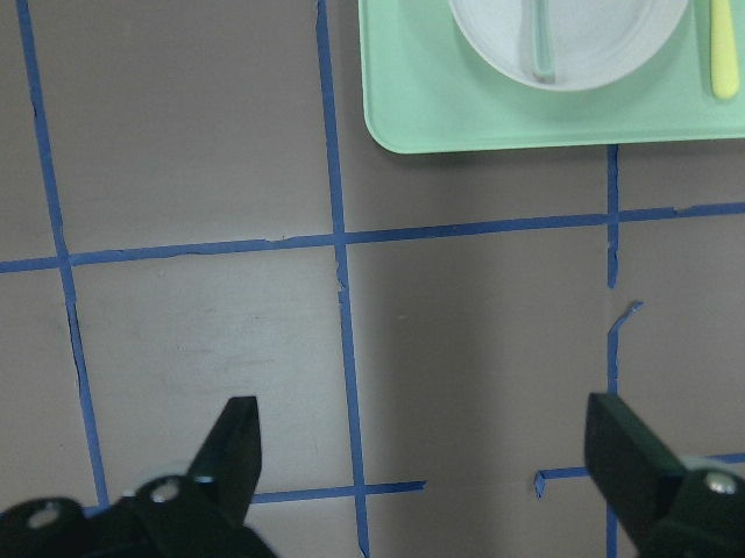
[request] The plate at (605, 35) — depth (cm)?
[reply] 44.8 cm from the camera.
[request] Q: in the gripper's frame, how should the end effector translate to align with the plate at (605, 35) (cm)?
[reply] 16.6 cm to the right and 17.4 cm up should do it.
